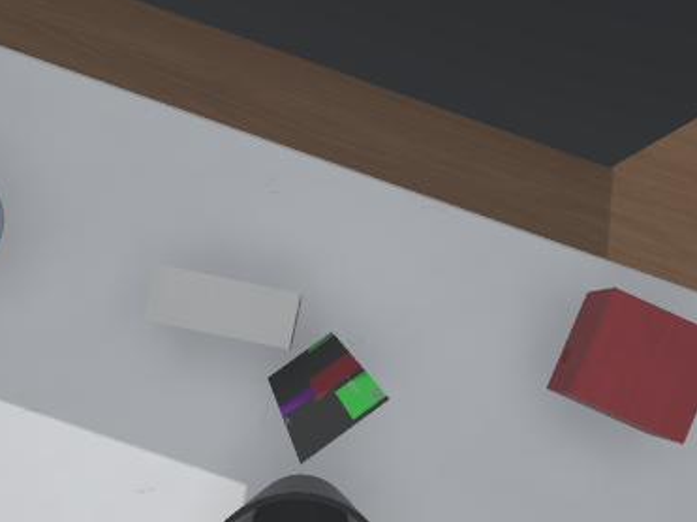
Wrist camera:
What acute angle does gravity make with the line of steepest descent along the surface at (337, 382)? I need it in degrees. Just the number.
17

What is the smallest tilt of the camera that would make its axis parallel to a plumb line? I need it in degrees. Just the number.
7

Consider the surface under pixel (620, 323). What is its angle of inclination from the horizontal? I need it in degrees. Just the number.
0

